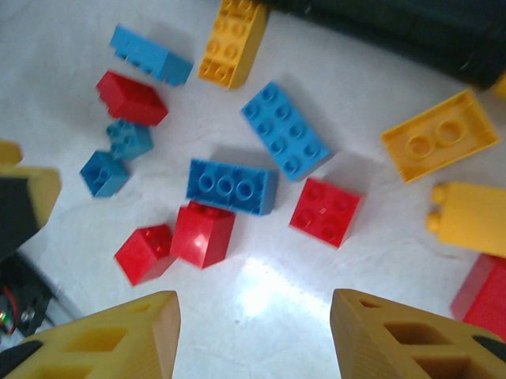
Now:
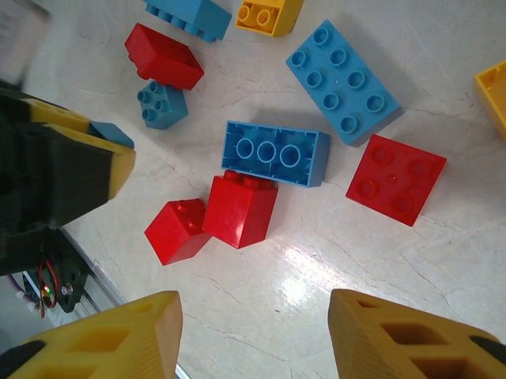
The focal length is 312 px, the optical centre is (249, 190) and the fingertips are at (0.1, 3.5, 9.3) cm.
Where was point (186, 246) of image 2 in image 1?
[154, 268]
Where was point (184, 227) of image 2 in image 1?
[152, 251]
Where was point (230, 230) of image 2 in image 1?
[195, 253]
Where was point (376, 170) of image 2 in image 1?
[311, 205]
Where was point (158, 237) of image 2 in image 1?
[127, 260]
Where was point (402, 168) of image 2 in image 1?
[330, 203]
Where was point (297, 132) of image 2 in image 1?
[250, 170]
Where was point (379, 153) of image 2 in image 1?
[313, 191]
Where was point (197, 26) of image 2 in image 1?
[162, 74]
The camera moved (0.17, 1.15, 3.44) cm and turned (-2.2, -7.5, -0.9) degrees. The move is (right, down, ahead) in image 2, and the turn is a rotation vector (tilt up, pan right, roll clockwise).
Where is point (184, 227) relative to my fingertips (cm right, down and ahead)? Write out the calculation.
Same point in image 1: (152, 251)
Lens distortion: small
Corrected for the turn = (152, 251) rotated by (2.2, 7.5, 0.9) degrees = (195, 236)
Disparity in x = 195 - 184 = 11 px
Pixels from centre = 195 - 249 = -54 px
Depth = (focal length × move right - pixels from centre × move ahead) / disparity = (312 × 0.17 - (-54) × 3.44) / 11 = (53.04 - (-185.76)) / 11 = 238.8 / 11 = 21.7 cm
Right of the camera = (x - centre x) × depth / focal length = (184 - 249) × 21.7 / 312 = -4.5 cm
Down from the camera = (y - centre y) × depth / focal length = (227 - 190) × 21.7 / 312 = 2.6 cm
Offset = (right, down, depth) - fingertips = (-4.5, 2.6, 21.7) - (0.1, 3.5, 9.3) = (-4.6, -0.9, 12.4) cm
Between the fingers? no
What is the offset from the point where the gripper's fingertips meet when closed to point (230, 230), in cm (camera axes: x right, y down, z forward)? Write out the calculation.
Same point in image 1: (195, 253)
Lens distortion: small
Corrected for the turn = (195, 253) rotated by (2.2, 7.5, 0.9) degrees = (236, 239)
Disparity in y = 239 - 230 = 9 px, too small to triangulate
Depth ≈ 19.4 cm
Right of the camera = (x - centre x) × depth / focal length = (230 - 249) × 19.4 / 312 = -1.2 cm
Down from the camera = (y - centre y) × depth / focal length = (230 - 190) × 19.4 / 312 = 2.5 cm
Offset = (right, down, depth) - fingertips = (-1.2, 2.5, 19.4) - (0.1, 3.5, 9.3) = (-1.3, -1.0, 10.1) cm
Between the fingers? no
